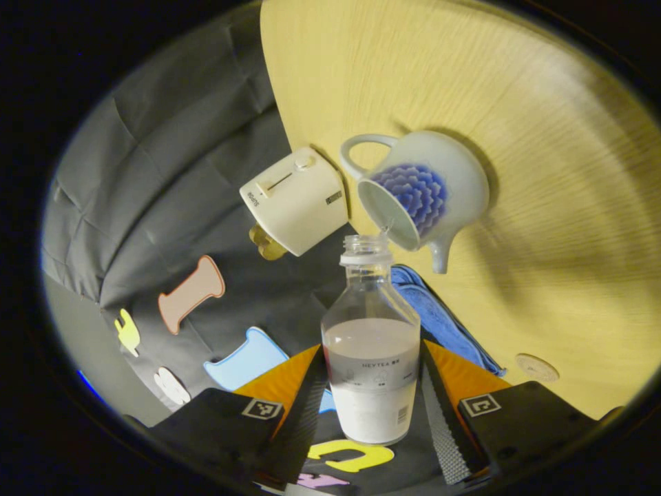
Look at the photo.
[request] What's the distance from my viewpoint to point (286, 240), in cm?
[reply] Looking through the camera, point (286, 240) is about 38 centimetres away.
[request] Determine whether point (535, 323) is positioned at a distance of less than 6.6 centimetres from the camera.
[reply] no
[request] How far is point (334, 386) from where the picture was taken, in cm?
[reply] Looking through the camera, point (334, 386) is about 11 centimetres away.
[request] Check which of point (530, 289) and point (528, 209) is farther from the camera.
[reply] Seen from the camera, of point (530, 289) and point (528, 209) the further one is point (530, 289).
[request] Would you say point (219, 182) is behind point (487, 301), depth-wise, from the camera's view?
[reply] yes
